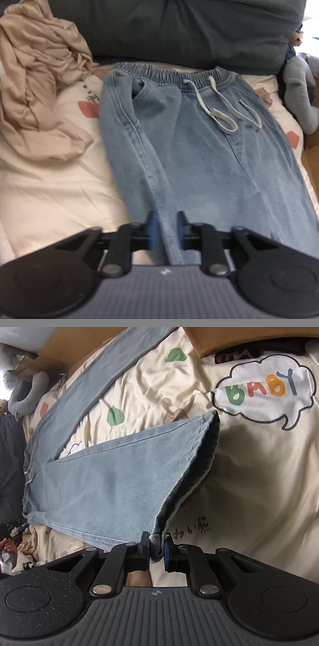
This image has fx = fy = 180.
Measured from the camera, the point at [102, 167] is 22.8 centimetres away.
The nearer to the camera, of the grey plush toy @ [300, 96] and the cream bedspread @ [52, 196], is the cream bedspread.
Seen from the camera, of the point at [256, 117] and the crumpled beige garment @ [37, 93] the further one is the point at [256, 117].
